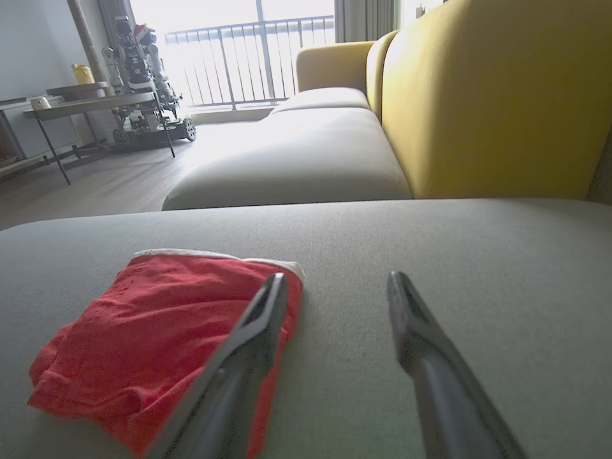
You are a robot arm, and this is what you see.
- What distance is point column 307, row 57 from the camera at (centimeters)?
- 276.4 centimeters
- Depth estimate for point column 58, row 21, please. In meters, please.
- 3.034 meters
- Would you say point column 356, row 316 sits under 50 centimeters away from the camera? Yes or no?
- yes
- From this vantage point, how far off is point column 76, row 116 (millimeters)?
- 2857 millimeters
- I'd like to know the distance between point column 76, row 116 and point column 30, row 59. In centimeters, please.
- 55.9 centimeters
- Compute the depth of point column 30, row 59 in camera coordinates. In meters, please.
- 2.771 meters
